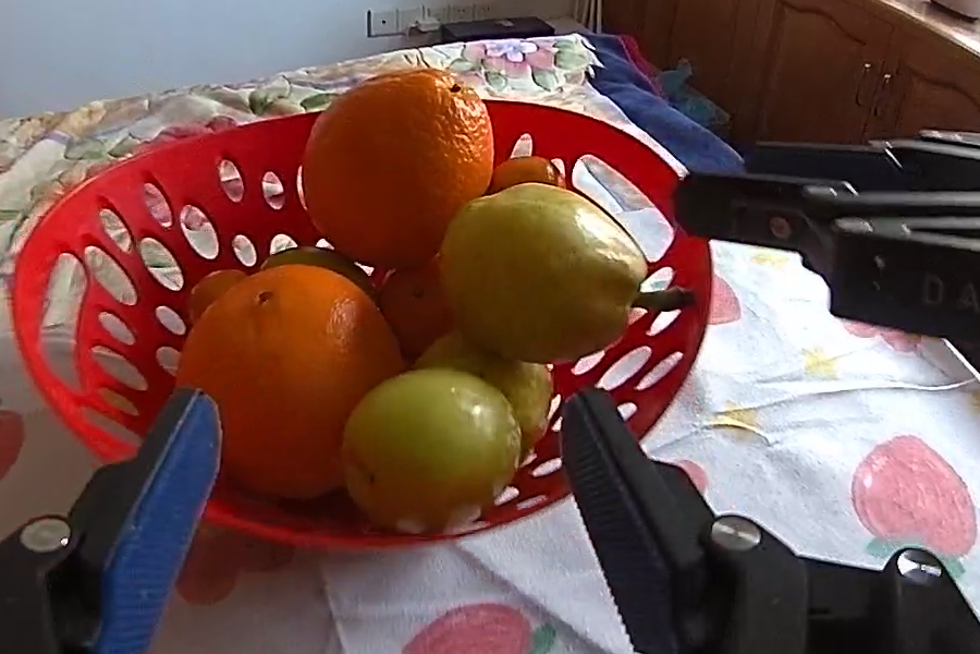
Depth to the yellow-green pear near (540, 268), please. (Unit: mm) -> 200 mm
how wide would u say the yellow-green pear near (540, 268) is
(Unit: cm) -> 6.4 cm
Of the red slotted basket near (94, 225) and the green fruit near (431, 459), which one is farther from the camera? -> the red slotted basket
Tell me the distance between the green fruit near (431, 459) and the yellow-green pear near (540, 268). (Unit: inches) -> 2.6 in
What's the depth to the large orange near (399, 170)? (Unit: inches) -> 10.1 in
